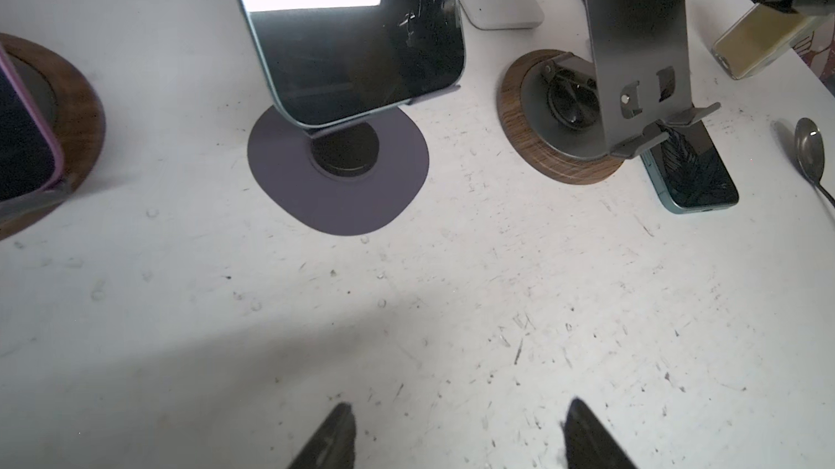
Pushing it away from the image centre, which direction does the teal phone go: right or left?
right
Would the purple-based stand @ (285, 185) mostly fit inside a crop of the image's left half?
yes
